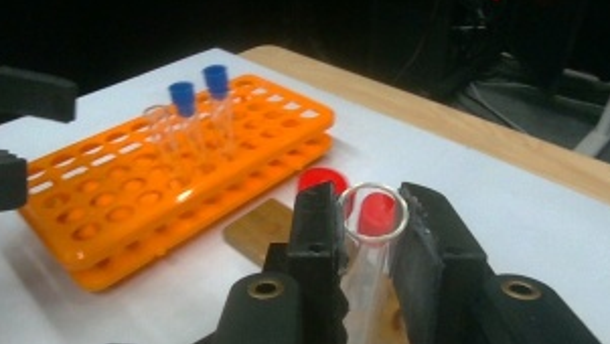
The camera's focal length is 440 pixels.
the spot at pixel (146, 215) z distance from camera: 11 inches.
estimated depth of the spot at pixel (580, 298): 11 inches.
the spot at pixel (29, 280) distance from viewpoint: 12 inches.
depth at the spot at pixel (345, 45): 66 inches.
